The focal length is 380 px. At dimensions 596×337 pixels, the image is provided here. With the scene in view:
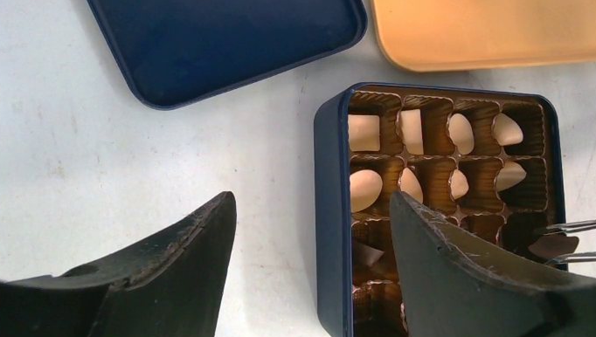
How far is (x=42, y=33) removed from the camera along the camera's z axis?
0.245 meters

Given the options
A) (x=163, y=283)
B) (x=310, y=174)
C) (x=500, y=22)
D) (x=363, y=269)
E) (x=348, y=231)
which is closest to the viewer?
(x=163, y=283)

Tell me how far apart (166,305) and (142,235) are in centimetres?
18.9

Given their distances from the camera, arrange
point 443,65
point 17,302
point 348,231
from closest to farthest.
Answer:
point 17,302 < point 348,231 < point 443,65

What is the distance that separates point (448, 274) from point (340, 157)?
16.1 centimetres

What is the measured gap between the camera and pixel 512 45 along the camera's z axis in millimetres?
344

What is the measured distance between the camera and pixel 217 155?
27.0 cm

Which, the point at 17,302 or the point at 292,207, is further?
the point at 292,207

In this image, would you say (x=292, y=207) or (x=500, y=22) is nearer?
(x=292, y=207)

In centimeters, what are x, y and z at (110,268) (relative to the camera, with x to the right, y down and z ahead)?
(-3.8, 2.0, 7.8)

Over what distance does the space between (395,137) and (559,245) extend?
6.08 inches

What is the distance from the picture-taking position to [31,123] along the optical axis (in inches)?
9.50

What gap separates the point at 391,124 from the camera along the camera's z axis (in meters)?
0.279

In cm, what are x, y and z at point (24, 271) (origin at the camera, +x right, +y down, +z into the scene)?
(-16.6, 6.2, 23.8)

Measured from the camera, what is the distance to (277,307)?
277mm

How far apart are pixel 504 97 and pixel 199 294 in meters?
0.268

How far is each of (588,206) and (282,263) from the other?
12.54 inches

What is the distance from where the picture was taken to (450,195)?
0.287 meters

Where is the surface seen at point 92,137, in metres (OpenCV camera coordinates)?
(-0.134, -0.020, 0.250)

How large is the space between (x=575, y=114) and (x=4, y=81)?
0.482m

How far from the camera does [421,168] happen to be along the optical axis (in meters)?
0.292

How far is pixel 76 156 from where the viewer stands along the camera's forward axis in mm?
247
